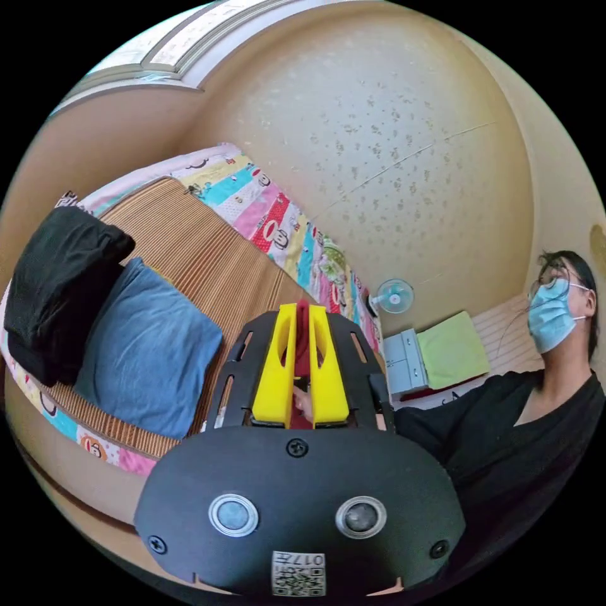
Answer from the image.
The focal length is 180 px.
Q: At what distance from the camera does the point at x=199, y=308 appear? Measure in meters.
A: 0.511 meters.
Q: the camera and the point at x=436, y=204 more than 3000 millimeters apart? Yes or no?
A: No.
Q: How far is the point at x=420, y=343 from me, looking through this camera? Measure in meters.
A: 2.411 meters.
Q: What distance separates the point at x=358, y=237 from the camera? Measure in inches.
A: 61.7 inches.
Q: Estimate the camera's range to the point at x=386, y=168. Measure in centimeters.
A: 104.9 centimeters.
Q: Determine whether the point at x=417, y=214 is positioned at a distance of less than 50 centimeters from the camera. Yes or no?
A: No.
